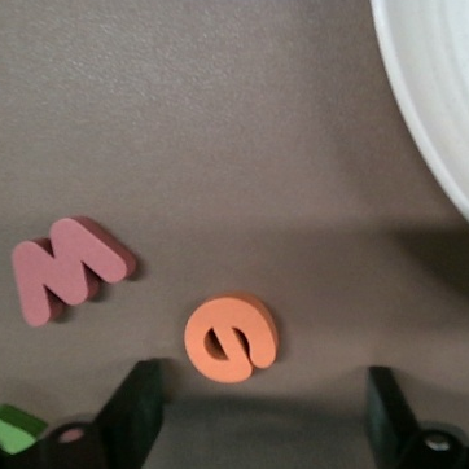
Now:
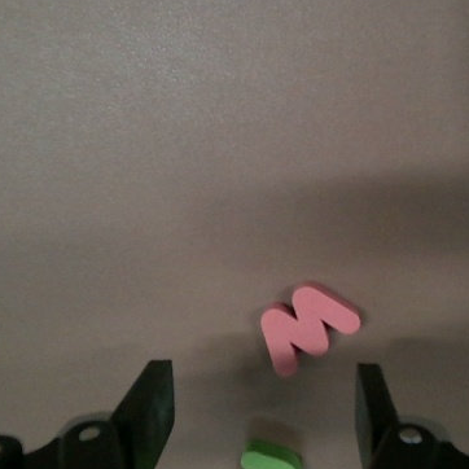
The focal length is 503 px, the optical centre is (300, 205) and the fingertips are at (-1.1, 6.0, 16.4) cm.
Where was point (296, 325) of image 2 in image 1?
[52, 264]
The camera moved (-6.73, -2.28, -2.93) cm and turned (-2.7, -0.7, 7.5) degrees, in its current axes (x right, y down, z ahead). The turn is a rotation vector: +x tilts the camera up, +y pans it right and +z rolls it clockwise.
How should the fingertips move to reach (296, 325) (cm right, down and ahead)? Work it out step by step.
Same point in image 1: (52, 264)
Lens distortion: small
With the camera's turn undone = (52, 264) rotated by (2.7, 0.7, -7.5) degrees = (69, 271)
Disparity in x = 69 - 296 = -227 px
Pixels from centre = 69 - 300 = -231 px
Depth = (focal length * move right - pixels from centre * move ahead) / disparity = (503 * (-6.73) - (-231) * (-2.93)) / (-227) = (-3385.19 - 676.83) / (-227) = -4062.02 / (-227) = 17.9 cm
Right of the camera = (x - centre x) * depth / focal length = (296 - 300) * 17.9 / 503 = -0.1 cm
Down from the camera = (y - centre y) * depth / focal length = (325 - 205) * 17.9 / 503 = 4.3 cm
From the fingertips = (right, down, depth) - fingertips = (-0.1, 4.3, 17.9) - (-1.1, 6.0, 16.4) = (1.0, -1.7, 1.5) cm
Between the fingers? no
